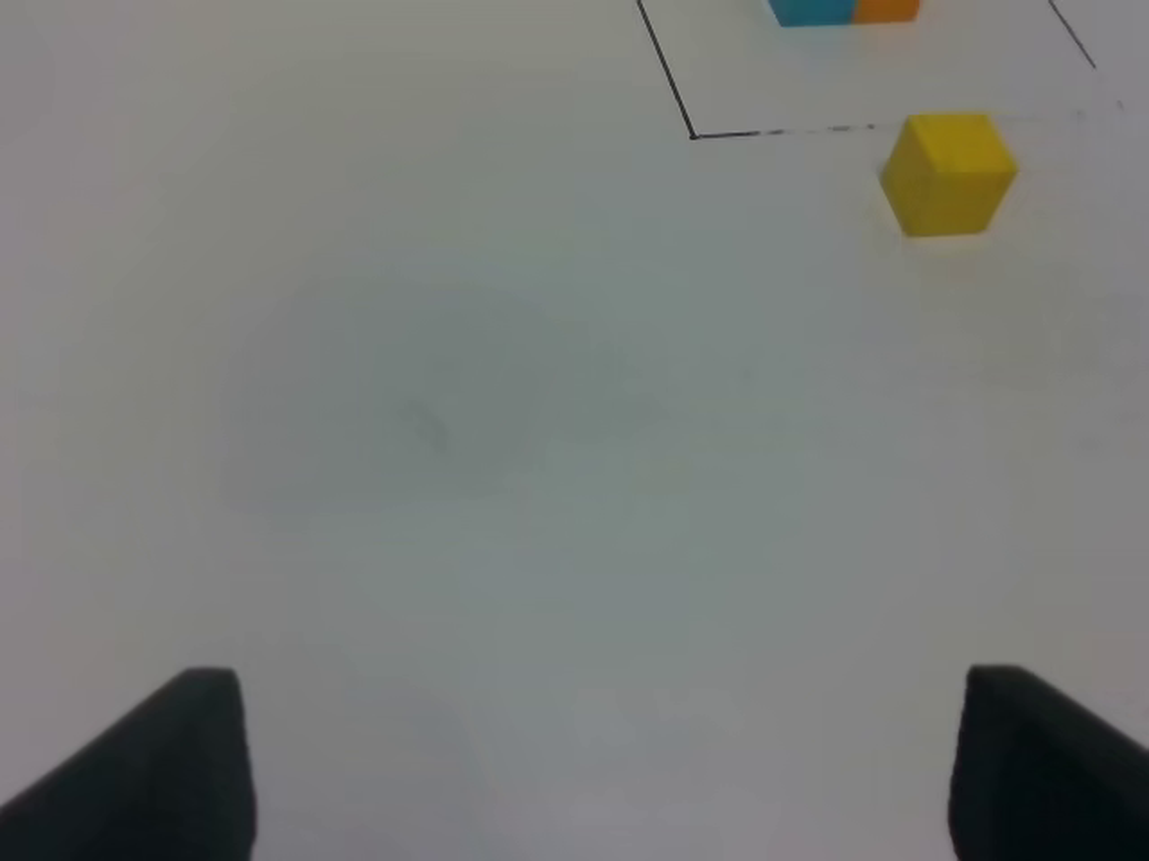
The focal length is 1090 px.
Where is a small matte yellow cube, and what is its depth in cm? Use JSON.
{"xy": [947, 178], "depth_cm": 48.0}
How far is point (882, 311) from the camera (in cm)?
47.4
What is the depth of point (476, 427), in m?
0.414
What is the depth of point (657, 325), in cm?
45.5
